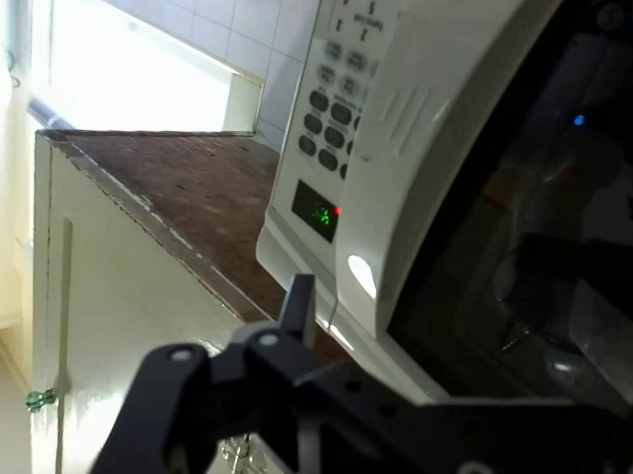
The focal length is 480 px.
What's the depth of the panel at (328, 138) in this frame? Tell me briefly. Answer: About 245 mm from the camera.
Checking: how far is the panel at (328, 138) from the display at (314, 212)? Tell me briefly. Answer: About 40 mm, straight-line.
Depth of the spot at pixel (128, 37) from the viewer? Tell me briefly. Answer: Somewhere near 1148 mm.
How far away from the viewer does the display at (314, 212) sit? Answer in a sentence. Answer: That's 259 mm.
